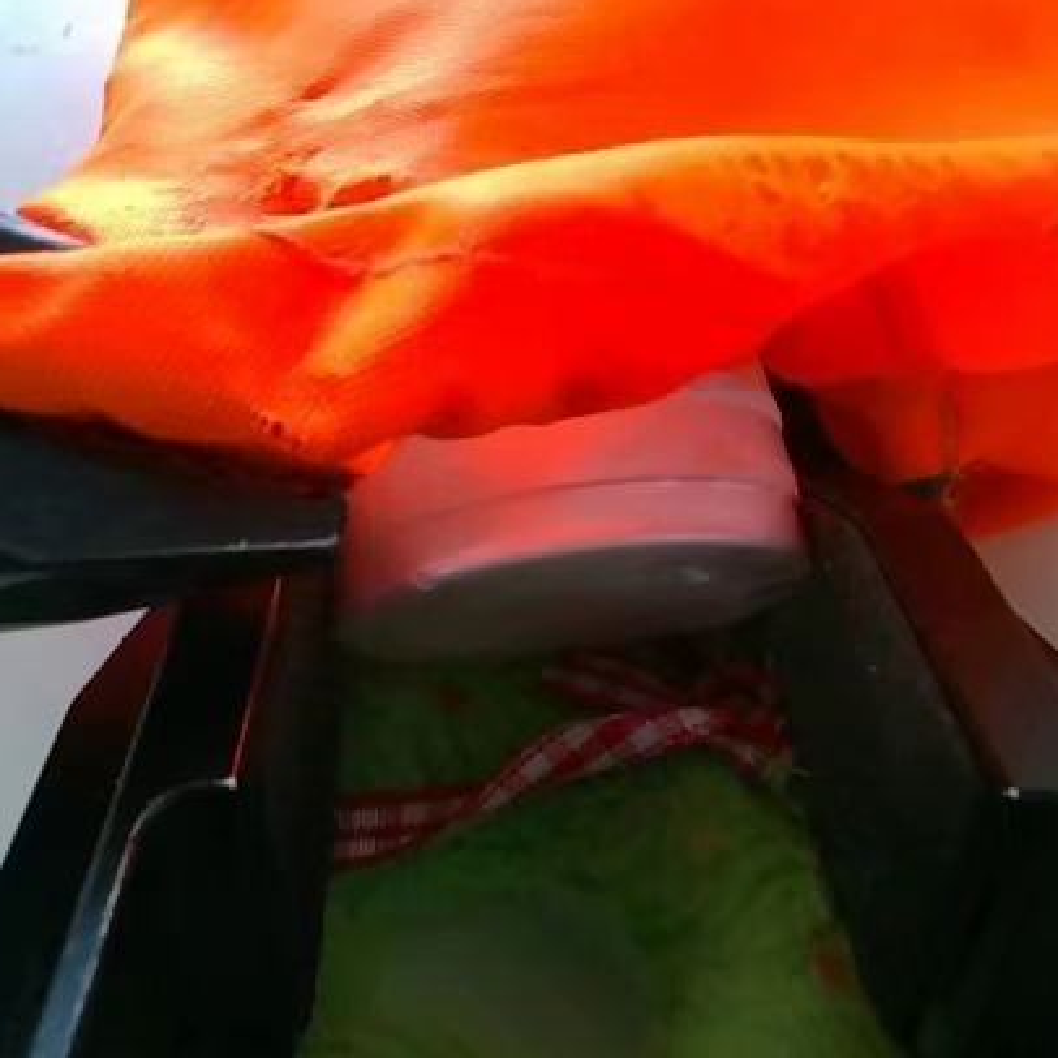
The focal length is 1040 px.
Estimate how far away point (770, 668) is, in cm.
8.7
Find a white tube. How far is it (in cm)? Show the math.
Position in the image: (569, 509)
Endpoints: (343, 579), (795, 484)
Size in pixels = √((795 − 343)² + (579 − 484)²) = 462 px
True size ≈ 3.3 cm
Distance = focal length × true size / size in pixels = 1040 × 3.3 / 462 = 7.4 cm
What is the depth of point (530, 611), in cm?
7.6
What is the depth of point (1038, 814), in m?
0.056
